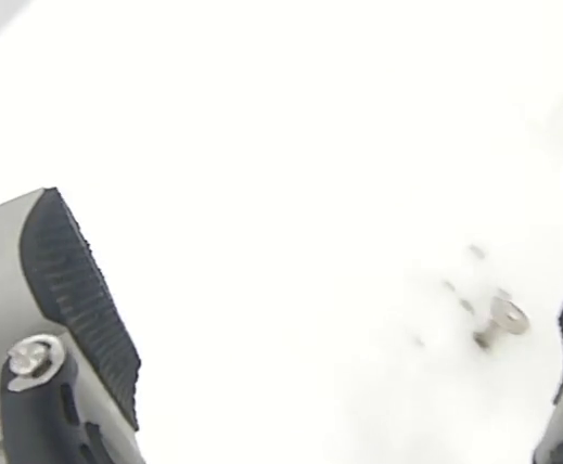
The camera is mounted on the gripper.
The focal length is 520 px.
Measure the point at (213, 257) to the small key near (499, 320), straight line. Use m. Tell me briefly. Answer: The straight-line distance between the point at (213, 257) and the small key near (499, 320) is 0.170 m.
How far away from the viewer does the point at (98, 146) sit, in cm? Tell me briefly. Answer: From the lens, the point at (98, 146) is about 38.0 cm away.
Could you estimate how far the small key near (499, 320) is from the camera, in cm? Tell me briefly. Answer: In camera coordinates, the small key near (499, 320) has a depth of 25.4 cm.
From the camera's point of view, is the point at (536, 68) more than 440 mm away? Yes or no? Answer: no
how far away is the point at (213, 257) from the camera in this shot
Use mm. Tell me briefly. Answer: Seen from the camera, the point at (213, 257) lies at a depth of 326 mm.
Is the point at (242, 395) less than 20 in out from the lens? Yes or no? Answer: yes
